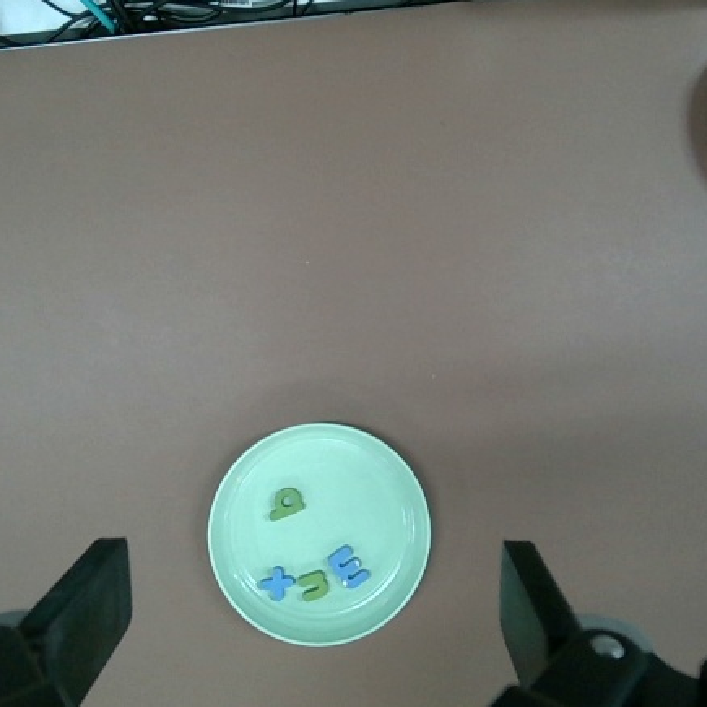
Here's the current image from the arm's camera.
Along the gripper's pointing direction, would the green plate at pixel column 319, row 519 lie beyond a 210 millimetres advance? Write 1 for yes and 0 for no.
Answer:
1
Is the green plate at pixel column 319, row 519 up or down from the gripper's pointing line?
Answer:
down
